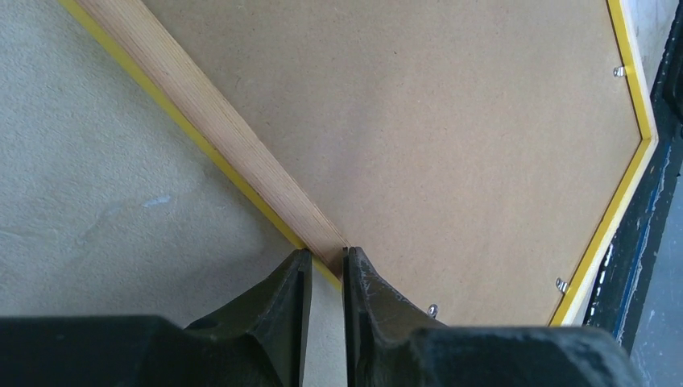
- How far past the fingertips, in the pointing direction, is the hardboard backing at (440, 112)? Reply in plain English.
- The gripper's remaining advance to be level with the hardboard backing at (440, 112) is 8.1 cm.
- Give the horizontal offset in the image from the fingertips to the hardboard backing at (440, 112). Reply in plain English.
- Measured sideways from the fingers, the position of the hardboard backing at (440, 112) is 5.9 cm right.
